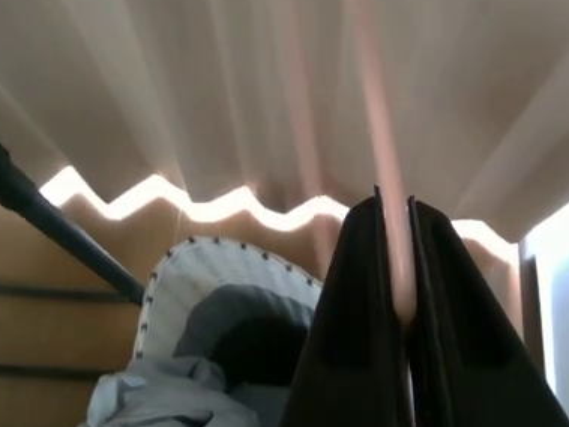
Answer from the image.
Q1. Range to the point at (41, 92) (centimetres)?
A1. 76.4 cm

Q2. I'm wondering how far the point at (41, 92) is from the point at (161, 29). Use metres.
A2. 0.246 m

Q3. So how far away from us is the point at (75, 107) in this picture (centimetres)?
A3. 79.7 cm

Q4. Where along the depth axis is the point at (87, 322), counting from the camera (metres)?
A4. 0.973 m

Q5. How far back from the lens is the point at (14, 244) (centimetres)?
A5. 102.9 cm

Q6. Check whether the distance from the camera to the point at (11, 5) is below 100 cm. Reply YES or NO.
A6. YES

